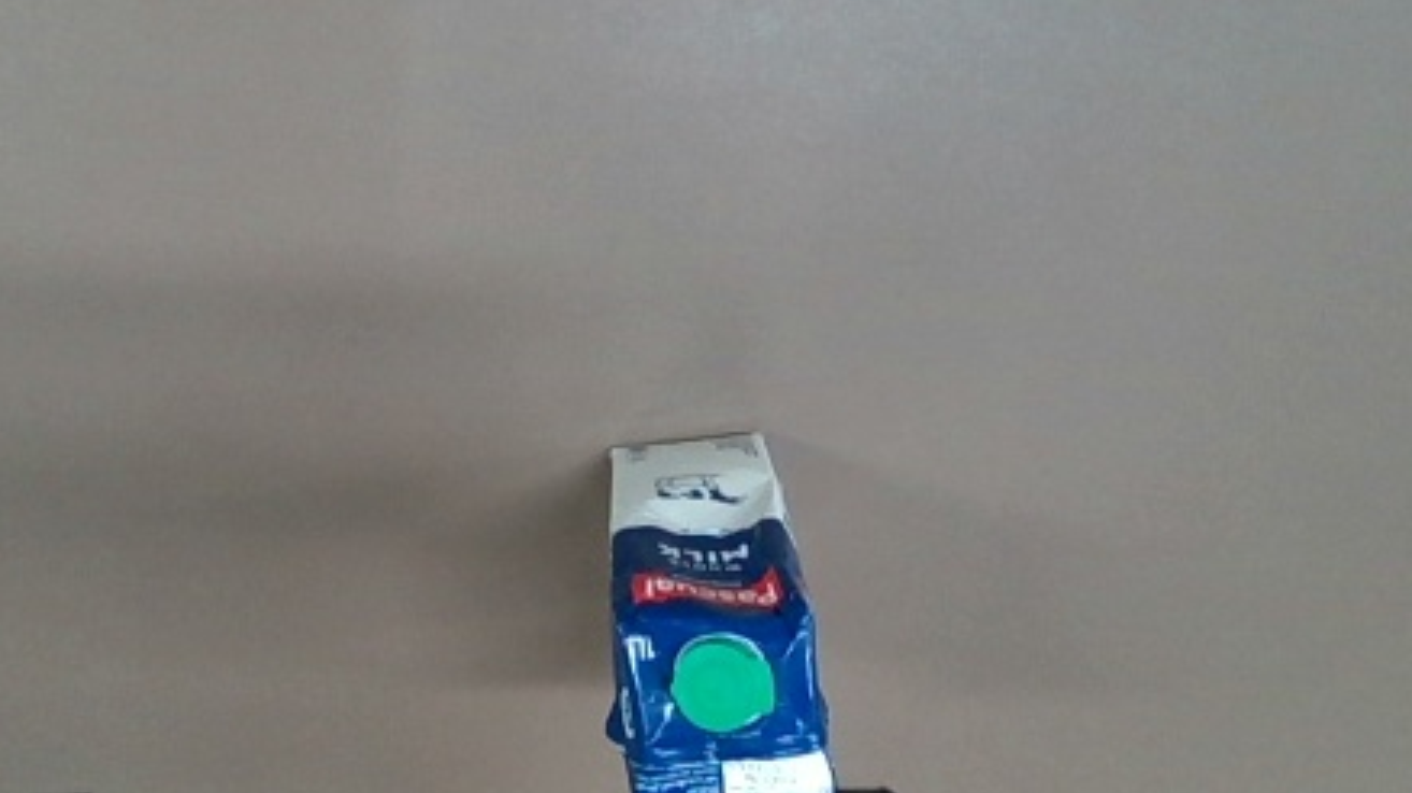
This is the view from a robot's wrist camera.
Can I get the width of the green cap, in centimetres?
about 3.4 cm
What distance is the green cap from the camera at, in centimetres?
about 42.5 cm
